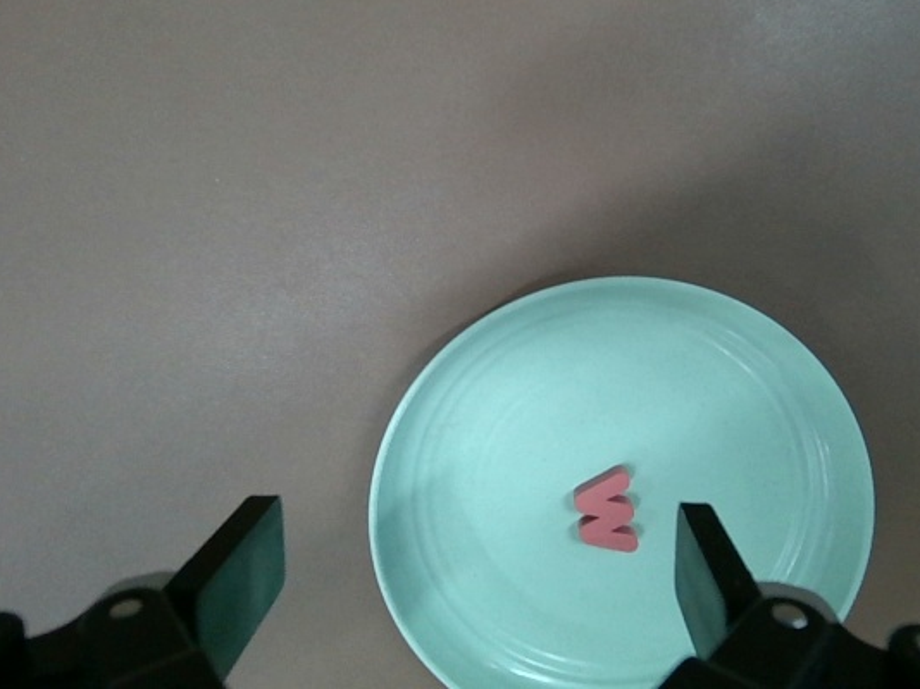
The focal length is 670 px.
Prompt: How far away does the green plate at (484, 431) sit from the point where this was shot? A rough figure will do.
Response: 28 cm

